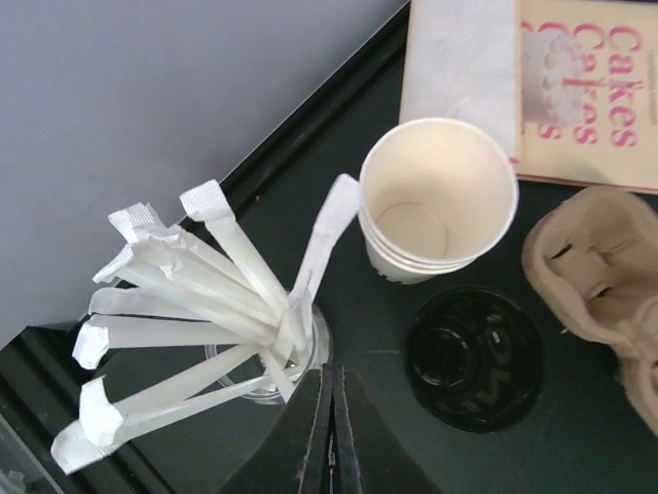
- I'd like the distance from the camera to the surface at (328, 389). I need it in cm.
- The distance from the camera to the surface at (328, 389) comes out to 7.8 centimetres.
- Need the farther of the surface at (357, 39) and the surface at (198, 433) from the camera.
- Of the surface at (357, 39) and the surface at (198, 433), the one with the larger depth is the surface at (357, 39).
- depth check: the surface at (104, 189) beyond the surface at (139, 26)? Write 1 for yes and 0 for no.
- 1
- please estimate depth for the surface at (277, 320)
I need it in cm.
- The estimated depth of the surface at (277, 320) from the camera is 22.9 centimetres.
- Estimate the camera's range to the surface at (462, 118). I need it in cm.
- The photo places the surface at (462, 118) at a depth of 37.2 centimetres.
